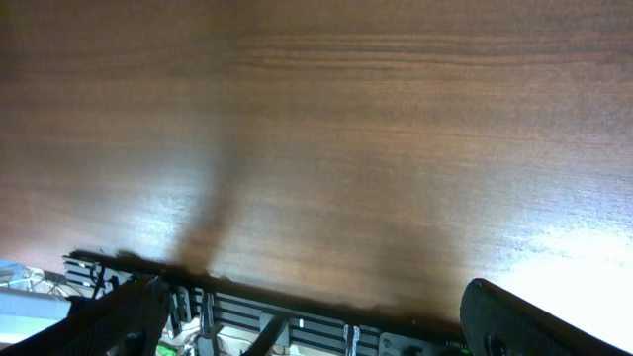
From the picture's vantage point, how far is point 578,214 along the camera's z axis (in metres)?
0.33

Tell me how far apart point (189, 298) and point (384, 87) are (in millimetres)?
432

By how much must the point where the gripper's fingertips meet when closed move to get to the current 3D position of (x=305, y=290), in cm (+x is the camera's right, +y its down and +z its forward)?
(-1.2, 12.8, 36.7)

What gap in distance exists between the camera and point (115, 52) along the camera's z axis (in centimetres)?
47.4

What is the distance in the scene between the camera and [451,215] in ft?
1.21

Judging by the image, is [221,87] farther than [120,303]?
Yes

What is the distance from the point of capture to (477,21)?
1.041 ft

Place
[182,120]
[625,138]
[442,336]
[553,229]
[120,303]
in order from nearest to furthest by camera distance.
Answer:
[120,303] → [625,138] → [553,229] → [442,336] → [182,120]

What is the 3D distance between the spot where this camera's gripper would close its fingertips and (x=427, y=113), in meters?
0.30

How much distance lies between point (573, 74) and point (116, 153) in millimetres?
614

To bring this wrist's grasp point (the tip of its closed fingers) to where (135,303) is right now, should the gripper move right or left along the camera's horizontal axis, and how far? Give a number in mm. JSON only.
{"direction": "left", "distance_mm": 44}

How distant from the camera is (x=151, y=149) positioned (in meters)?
0.49

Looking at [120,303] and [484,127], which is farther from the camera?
[484,127]

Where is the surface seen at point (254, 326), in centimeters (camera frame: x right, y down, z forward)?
(-9.0, 22.9, 48.8)

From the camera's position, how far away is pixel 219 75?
1.397 ft

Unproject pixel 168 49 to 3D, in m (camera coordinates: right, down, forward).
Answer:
(-0.201, -0.177, 0.442)

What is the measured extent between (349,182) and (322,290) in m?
0.16

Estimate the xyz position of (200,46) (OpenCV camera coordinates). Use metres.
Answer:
(-0.151, -0.173, 0.425)

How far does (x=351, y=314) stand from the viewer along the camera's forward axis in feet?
1.45

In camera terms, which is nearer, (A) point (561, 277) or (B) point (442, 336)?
(A) point (561, 277)

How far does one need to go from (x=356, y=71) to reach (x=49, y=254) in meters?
0.71

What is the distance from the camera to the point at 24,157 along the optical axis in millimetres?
603

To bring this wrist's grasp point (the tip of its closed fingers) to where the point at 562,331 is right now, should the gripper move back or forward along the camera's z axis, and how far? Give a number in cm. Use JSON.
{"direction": "back", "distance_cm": 3.3}

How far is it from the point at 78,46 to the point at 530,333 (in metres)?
0.64

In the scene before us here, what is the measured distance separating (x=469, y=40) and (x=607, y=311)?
32.3 centimetres

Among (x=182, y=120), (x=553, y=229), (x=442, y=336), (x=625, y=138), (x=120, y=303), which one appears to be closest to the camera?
(x=120, y=303)

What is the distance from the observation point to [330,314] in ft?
1.45
